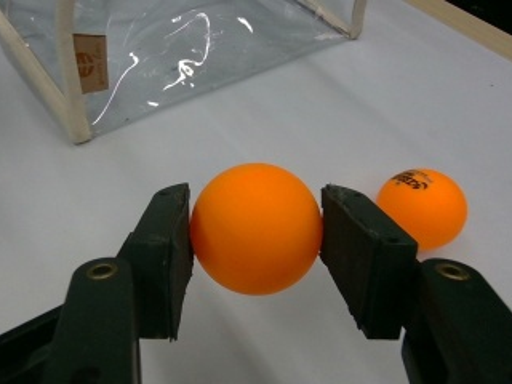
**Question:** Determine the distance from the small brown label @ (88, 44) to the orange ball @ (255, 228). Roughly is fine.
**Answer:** about 0.16 m

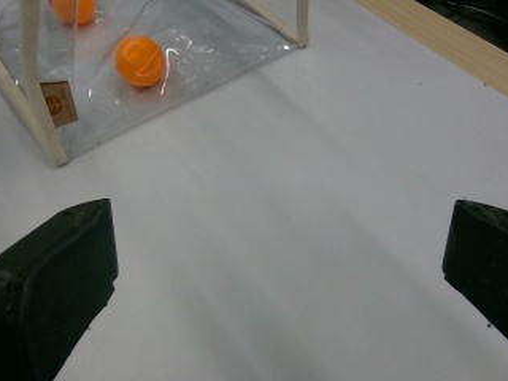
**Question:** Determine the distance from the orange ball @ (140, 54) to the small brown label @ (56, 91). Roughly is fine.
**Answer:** about 0.08 m

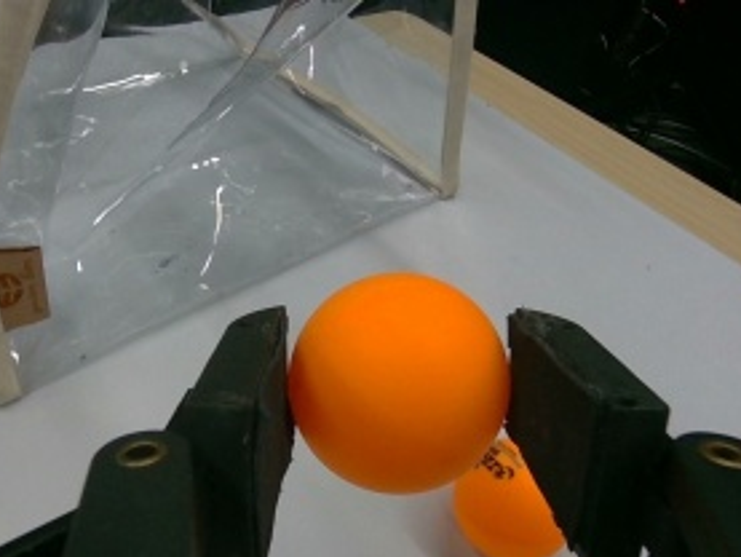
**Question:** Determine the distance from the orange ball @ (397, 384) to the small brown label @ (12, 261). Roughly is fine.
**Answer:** about 0.18 m

